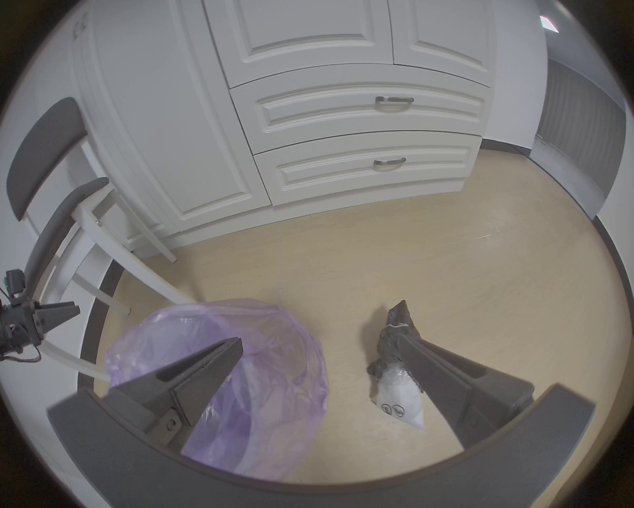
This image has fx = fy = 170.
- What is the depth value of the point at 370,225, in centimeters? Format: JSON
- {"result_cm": 54.8}
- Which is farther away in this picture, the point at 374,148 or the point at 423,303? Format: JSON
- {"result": "point at 374,148"}
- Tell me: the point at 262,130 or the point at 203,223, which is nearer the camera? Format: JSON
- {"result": "point at 262,130"}
